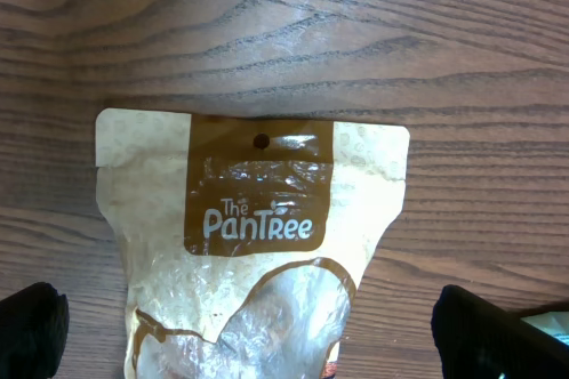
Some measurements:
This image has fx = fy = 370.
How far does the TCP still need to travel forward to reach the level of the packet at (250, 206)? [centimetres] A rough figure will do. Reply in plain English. The fingertips would draw level with the packet at (250, 206) after a forward move of 8 centimetres.
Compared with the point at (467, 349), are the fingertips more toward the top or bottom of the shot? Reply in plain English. The fingertips are closer to the top edge than the point at (467, 349).
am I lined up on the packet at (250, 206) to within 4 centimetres yes
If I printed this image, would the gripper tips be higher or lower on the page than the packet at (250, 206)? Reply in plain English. The gripper tips are lower in the image.
